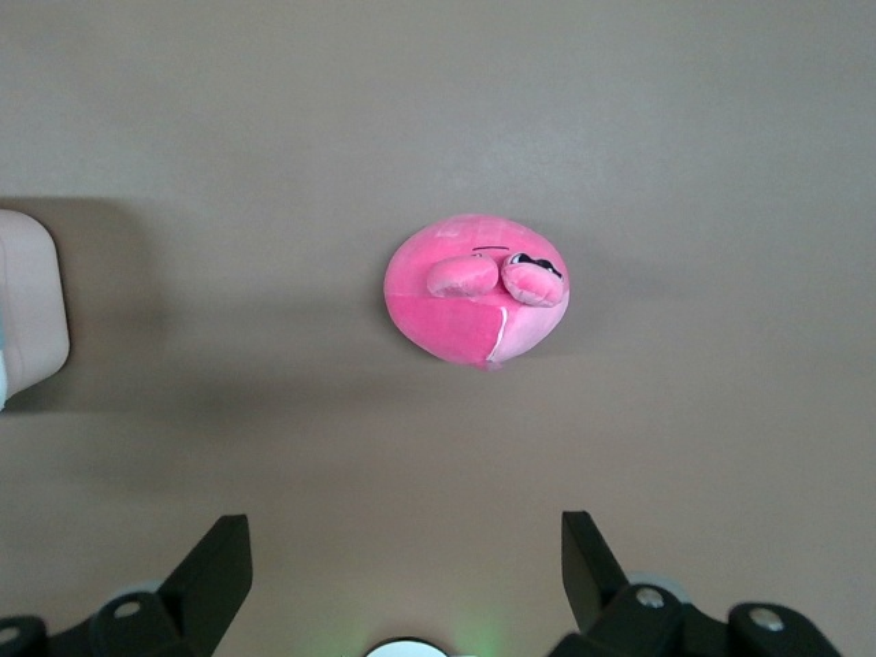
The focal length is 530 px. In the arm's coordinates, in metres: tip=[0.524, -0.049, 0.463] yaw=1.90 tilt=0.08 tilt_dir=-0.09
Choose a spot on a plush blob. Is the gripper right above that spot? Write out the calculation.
Plush blob: at (457, 308)
Spot straight below the gripper: (438, 325)
Offset right in the picture: about 0.019 m
Offset up in the picture: about 0.019 m
Picture right, in the arm's axes = (cos(yaw), sin(yaw)) = (cos(1.90), sin(1.90)) = (-0.323, 0.946)
Picture up, in the arm's axes = (-sin(yaw), cos(yaw)) = (-0.946, -0.323)
Move = offset right * picture right + offset up * picture up = 0.019 * (-0.323, 0.946) + 0.019 * (-0.946, -0.323) = (-0.024, 0.012) m
Target = tip + move = (0.524, -0.049) + (-0.024, 0.012) = (0.500, -0.037) m
Distance to move = sqrt((-0.024)^2 + 0.012^2) = 0.027 m
Lined up (within 0.02 m)? 0.027 >= 0.02, so no
